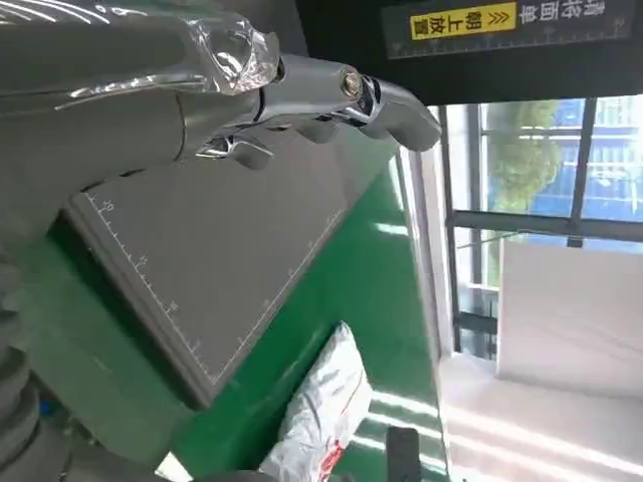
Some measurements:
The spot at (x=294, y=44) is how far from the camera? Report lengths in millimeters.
441
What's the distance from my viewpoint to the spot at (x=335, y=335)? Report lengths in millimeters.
642
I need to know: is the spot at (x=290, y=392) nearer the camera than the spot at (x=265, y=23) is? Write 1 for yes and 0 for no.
0
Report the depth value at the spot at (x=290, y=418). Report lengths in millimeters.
545
